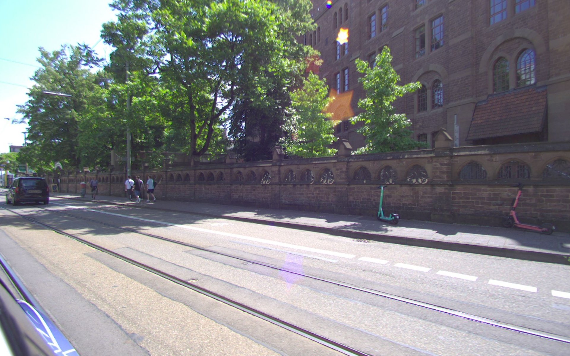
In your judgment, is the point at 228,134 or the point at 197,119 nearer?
the point at 197,119

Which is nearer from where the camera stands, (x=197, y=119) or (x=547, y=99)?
(x=547, y=99)

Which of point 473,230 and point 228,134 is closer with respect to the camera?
point 473,230

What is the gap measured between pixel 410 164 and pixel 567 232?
417 cm

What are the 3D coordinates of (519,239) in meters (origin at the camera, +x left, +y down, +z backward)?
(-5.22, 1.34, -6.71)

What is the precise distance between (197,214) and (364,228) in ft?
26.2

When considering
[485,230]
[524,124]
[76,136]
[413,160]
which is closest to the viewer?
[485,230]

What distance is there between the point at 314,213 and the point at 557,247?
7289 mm

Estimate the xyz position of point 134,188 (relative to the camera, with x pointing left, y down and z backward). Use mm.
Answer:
(9845, 681, -19224)

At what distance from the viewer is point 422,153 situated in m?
9.69

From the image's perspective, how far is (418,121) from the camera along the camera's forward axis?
71.6ft

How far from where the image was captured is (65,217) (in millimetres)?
13244

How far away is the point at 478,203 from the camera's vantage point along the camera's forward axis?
871 cm

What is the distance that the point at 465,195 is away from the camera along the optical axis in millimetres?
8902

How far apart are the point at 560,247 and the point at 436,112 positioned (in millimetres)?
16274

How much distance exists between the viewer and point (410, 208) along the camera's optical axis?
391 inches

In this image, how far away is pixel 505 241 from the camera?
657 centimetres

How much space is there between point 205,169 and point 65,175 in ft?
129

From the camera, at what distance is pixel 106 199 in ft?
83.5

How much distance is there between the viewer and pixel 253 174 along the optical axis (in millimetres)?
15063

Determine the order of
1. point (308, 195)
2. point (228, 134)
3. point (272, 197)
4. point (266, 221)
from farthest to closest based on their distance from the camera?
1. point (228, 134)
2. point (272, 197)
3. point (308, 195)
4. point (266, 221)

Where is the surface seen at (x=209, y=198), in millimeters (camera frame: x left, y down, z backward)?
(4425, 1149, -17225)

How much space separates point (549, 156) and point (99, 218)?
15764 millimetres
